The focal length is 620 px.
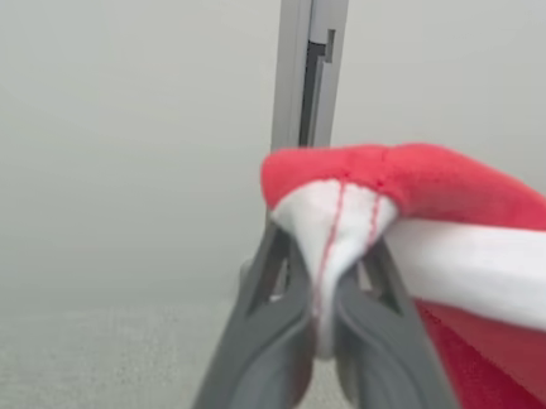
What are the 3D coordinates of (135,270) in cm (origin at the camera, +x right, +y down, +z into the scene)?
(-14.4, 7.0, 68.0)

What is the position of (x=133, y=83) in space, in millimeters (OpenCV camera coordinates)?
(-132, -116, 601)

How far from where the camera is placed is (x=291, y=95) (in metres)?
0.631

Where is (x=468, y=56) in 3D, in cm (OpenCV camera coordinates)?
(21.2, -16.1, 64.2)

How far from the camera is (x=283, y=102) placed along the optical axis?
0.632 m

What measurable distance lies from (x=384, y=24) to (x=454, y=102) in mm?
122

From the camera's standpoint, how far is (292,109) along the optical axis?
63.8cm

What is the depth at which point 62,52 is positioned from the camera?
579 mm

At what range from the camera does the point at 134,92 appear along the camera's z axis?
60.4 centimetres

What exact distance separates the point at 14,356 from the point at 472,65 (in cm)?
51.8

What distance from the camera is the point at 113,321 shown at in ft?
1.295

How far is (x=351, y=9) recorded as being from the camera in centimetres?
60.7

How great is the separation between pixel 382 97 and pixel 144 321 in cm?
37.2

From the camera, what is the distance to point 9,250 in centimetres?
64.8

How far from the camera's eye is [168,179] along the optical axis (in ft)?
2.114

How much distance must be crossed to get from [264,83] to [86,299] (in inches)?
11.77

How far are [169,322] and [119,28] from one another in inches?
12.15
